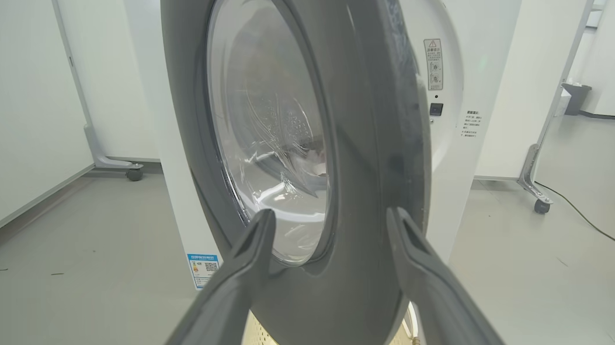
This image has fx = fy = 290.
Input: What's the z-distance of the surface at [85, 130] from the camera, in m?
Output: The camera is 1.155 metres from the surface at [85, 130].
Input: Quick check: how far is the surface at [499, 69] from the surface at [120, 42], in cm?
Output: Straight line: 113.9 centimetres.
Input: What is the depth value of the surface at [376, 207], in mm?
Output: Its depth is about 128 millimetres.
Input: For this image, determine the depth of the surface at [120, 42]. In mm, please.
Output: I'd say 1022 millimetres.
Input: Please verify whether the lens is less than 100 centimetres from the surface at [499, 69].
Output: yes
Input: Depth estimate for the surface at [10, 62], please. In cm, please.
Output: The camera is 85.4 centimetres from the surface at [10, 62].
